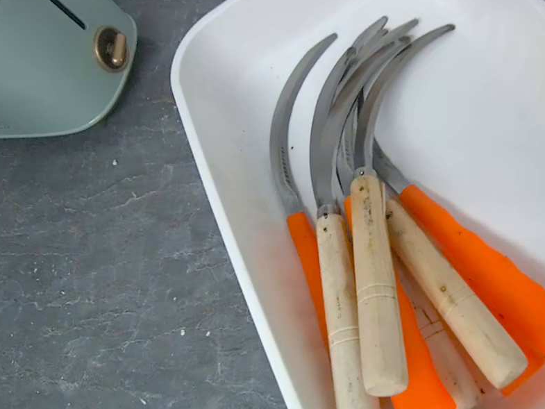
- I want to know how far the sickles seen at (364,273) is from the camera. Reply in plain English.
- The z-distance from the camera to the sickles seen at (364,273) is 0.268 m.
- Find the distance between the surface at (378,357) and the camera. Reply in plain English.
- Looking through the camera, the surface at (378,357) is about 0.238 m away.
- The surface at (206,267) or the surface at (490,22), farther from camera? Reply in plain English.
- Of the surface at (206,267) and the surface at (490,22), the more remote from the camera is the surface at (206,267).
- Depth order question: does the surface at (340,98) come after the surface at (510,32) going away from the camera?
- yes
- The surface at (371,398) from the surface at (340,98), distance? Reply in plain English.
- The surface at (371,398) and the surface at (340,98) are 0.218 m apart.
